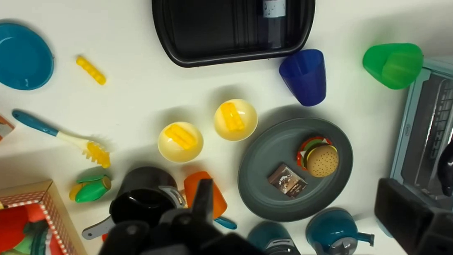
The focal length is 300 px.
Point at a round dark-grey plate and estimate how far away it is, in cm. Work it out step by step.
Position in the image: (273, 149)
Endpoints: (240, 196), (349, 142)
Size in pixels = sqrt((349 - 240)**2 + (196 - 142)**2) = 122 px
Real size ~ 25.0 cm
Depth = focal length * real size / size in pixels = 300 * 25.0 / 122 = 61.5 cm
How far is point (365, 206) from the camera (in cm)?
76.9
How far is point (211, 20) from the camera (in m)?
0.491
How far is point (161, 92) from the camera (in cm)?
53.6
